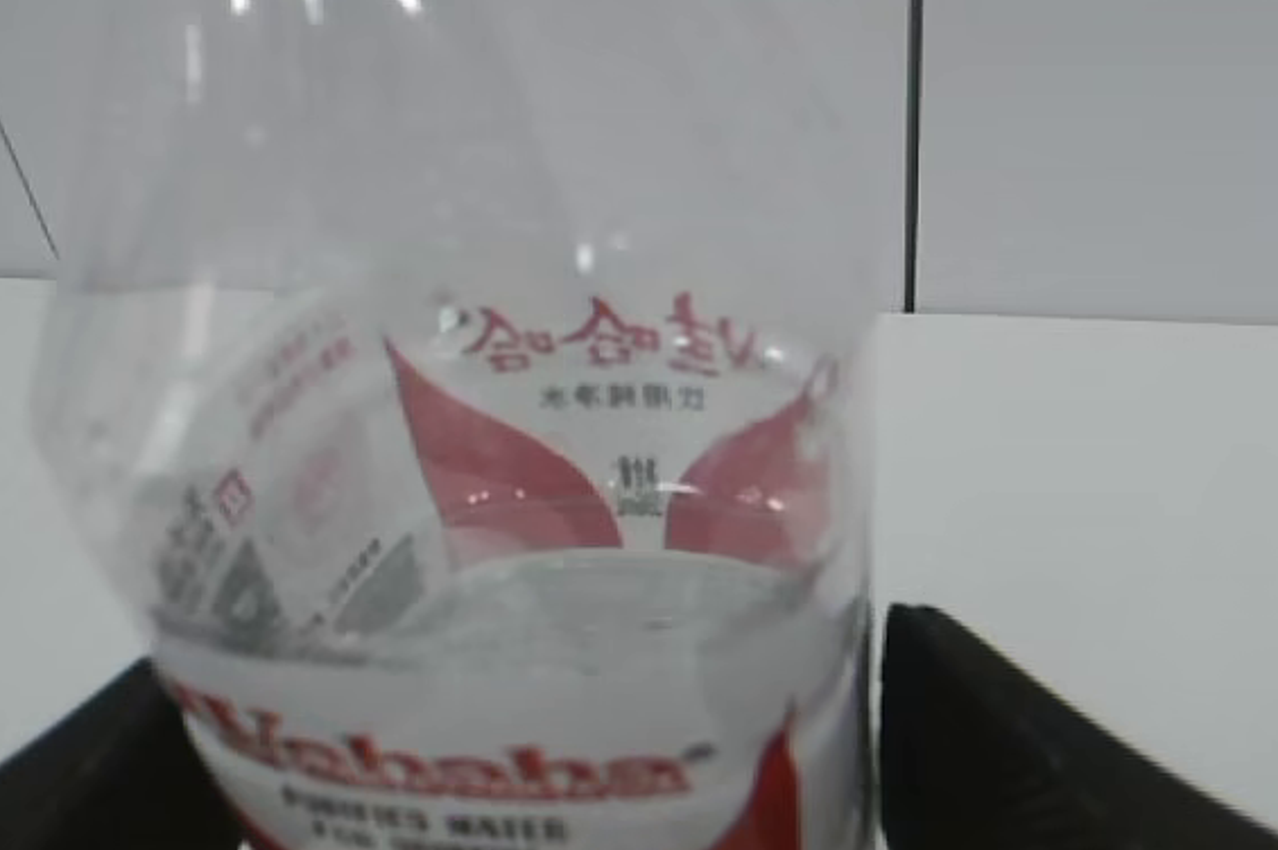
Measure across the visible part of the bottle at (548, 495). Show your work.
Real size ≈ 26.7 cm
Opposite edges: (68, 495), (867, 495)
Size in pixels = 867 - 68 = 799 px
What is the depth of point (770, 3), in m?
0.349
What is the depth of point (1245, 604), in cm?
26.4
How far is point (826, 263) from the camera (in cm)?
39.2
